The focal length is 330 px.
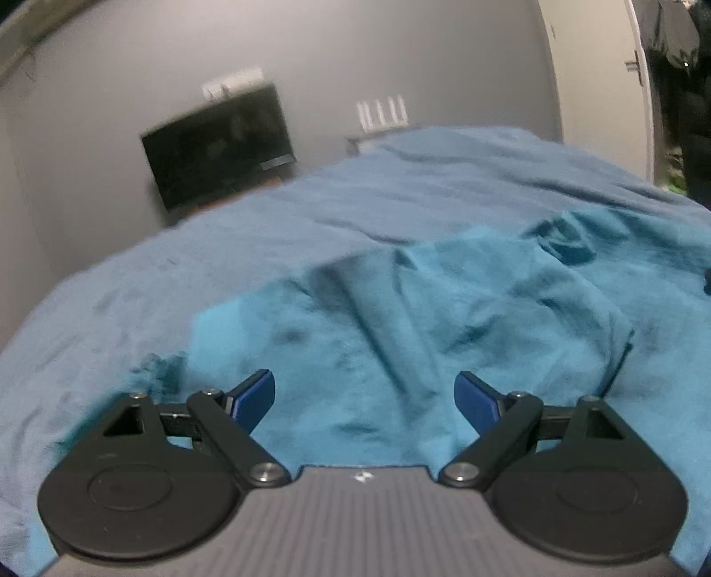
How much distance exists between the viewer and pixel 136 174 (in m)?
1.759

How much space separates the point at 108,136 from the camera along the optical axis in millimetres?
1562

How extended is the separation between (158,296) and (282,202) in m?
0.391

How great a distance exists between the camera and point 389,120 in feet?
6.892

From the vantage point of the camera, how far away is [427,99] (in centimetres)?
208.5

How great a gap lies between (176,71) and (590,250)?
239.5 cm

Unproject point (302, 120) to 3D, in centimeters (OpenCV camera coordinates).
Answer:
(-37.7, -117.1, 196.0)

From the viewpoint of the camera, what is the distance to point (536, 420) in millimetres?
81

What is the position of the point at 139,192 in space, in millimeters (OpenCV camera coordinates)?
(-1504, -710, 1817)

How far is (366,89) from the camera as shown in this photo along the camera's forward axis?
1.963m

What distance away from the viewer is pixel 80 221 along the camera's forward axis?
1.715m

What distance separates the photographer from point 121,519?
3.6 cm

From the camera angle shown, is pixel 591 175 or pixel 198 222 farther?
pixel 198 222

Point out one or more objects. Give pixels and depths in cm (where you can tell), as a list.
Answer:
- grey wall (333, 58): 180.7 cm
- teal garment (400, 337)
- dark screen (218, 151): 176.9 cm

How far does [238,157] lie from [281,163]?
0.277 m

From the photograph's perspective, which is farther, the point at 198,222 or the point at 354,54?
the point at 354,54

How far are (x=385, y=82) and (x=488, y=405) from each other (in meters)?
2.419
